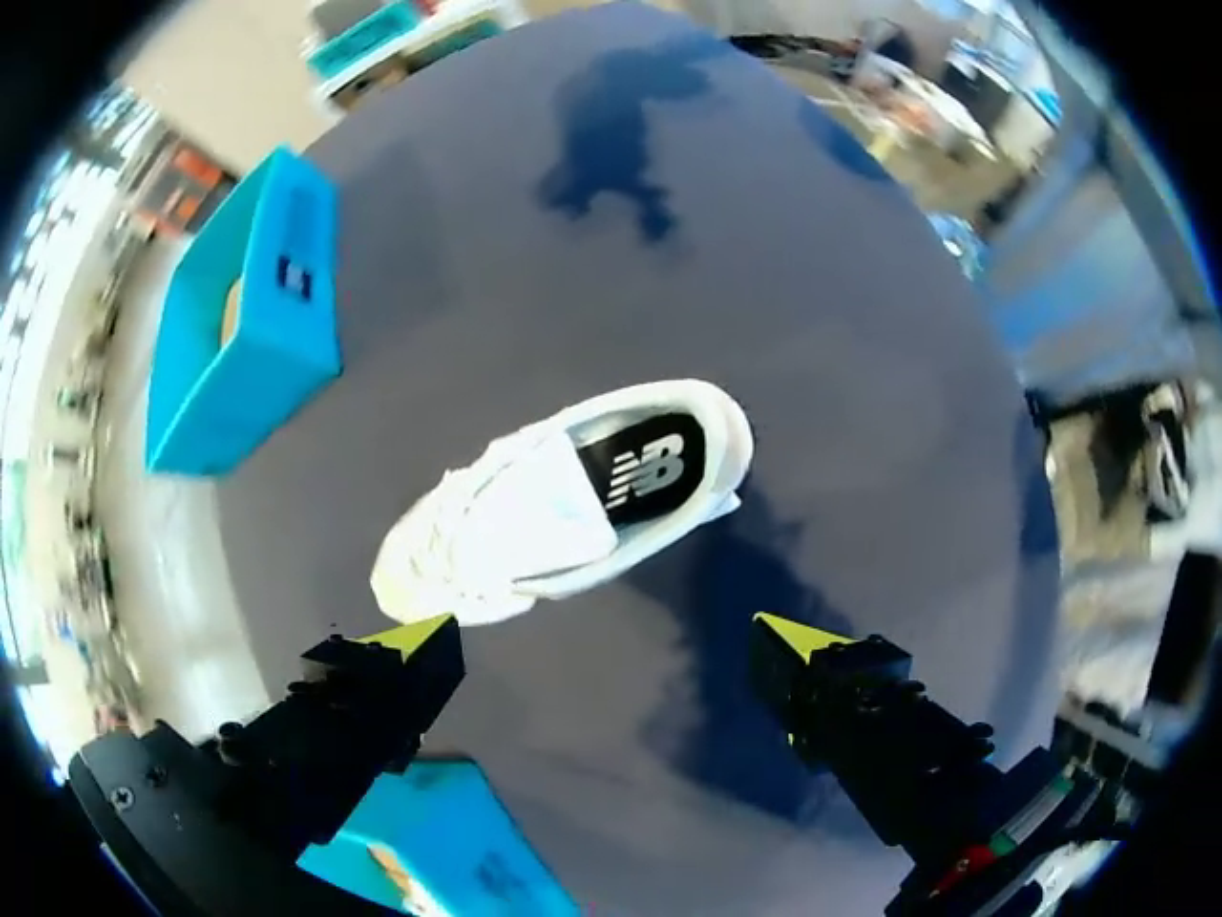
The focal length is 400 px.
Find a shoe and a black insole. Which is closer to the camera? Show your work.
Shoe: pixel (579, 495), depth ≈ 20.0 cm
Black insole: pixel (646, 467), depth ≈ 25.0 cm
Compare the depths: 20.0 < 25.0
Closer: shoe
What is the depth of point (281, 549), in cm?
34.4
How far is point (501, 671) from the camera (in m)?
0.294
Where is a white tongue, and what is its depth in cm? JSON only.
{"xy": [537, 524], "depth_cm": 19.8}
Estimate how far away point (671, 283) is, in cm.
30.3
